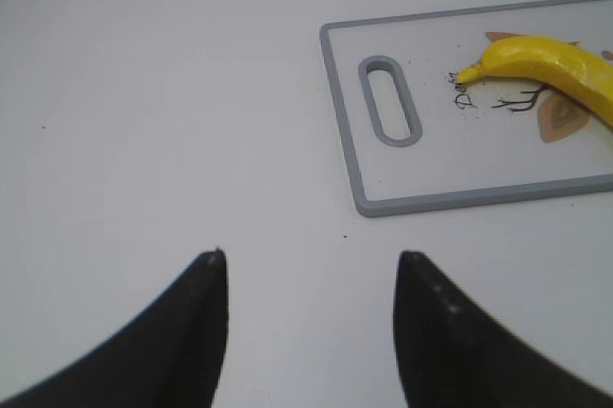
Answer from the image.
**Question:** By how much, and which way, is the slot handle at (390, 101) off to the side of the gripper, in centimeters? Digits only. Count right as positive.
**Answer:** +7.4

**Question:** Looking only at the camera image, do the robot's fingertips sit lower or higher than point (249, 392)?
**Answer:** higher

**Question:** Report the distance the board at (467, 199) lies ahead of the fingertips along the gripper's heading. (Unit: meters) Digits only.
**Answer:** 0.253

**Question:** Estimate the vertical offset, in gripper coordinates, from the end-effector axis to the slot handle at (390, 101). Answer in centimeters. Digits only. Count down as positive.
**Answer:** +4.6

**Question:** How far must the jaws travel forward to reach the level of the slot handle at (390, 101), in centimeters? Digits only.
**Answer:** 34.5

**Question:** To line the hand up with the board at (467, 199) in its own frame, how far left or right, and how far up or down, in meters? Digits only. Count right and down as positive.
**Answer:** +0.121, +0.096

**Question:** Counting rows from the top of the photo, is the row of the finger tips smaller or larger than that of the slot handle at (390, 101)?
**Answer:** larger

